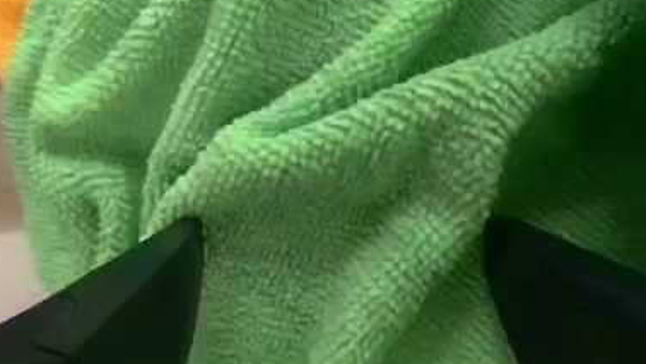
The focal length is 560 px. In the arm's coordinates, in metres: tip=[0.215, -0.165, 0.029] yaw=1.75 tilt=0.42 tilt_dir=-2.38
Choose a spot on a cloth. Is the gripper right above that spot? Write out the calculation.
Cloth: pixel (339, 180)
Where the gripper would land: (353, 241)
Gap right in the picture ≈ -0.001 m
Gap up in the picture ≈ 0.012 m
Picture right, in the arm's axes = (cos(yaw), sin(yaw)) = (cos(1.75), sin(1.75)) = (-0.178, 0.984)
Picture up, in the arm's axes = (-sin(yaw), cos(yaw)) = (-0.984, -0.178)
Move = gap right × picture right + gap up × picture up = -0.001 × (-0.178, 0.984) + 0.012 × (-0.984, -0.178) = (-0.012, -0.003) m
Target = tip + move = (0.215, -0.165) + (-0.012, -0.003) = (0.203, -0.168) m
Length of the move = √((-0.012)² + (-0.003)²) = 0.012 m
Lined up (within 0.02 m)? 0.012 < 0.02, so yes
